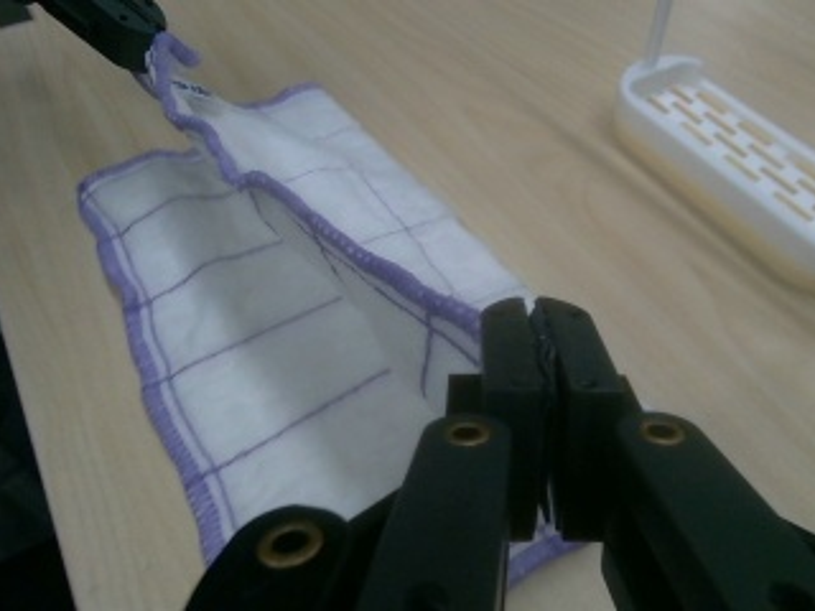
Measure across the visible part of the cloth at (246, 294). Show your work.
Actual size ≈ 16.0 cm
Edges: (145, 399), (384, 152)
Size in the image = √((384 − 145)² + (399 − 152)²) = 344 px
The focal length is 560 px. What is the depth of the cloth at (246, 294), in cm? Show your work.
Distance = focal length × actual size / size in the image = 560 × 16.0 / 344 = 26.0 cm
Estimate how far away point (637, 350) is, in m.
0.222
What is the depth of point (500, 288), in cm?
23.7
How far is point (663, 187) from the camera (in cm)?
28.0
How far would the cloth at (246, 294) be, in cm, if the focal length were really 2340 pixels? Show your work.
Distance = focal length × actual size / size in the image = 2340 × 16.0 / 344 = 108.8 cm
